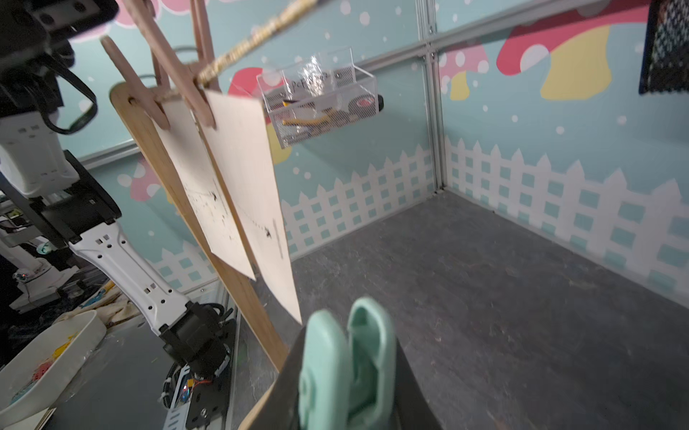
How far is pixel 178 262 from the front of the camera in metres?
0.72

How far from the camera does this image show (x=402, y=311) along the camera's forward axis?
1.589ft

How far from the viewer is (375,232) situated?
2.412ft

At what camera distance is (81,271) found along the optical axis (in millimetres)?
1028

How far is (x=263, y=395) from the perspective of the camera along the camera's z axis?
40.8 cm

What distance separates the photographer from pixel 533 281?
0.46m

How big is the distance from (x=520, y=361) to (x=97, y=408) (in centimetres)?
79.3

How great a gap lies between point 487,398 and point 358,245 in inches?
16.72

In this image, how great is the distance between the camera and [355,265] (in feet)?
2.09

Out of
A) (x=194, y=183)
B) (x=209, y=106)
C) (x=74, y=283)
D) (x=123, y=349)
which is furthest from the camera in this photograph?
(x=74, y=283)

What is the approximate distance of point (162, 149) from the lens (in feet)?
0.79

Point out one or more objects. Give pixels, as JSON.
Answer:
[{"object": "green clothespin", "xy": [346, 364]}]

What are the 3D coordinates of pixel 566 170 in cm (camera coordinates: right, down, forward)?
(46.8, -7.3, 49.4)

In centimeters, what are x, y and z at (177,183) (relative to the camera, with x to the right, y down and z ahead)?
(-17.1, -2.4, 25.5)

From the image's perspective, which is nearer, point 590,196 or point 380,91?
point 590,196

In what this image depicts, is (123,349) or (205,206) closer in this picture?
(205,206)

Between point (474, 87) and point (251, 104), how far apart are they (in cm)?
70.0

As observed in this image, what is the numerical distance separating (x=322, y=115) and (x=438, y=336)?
0.48 m
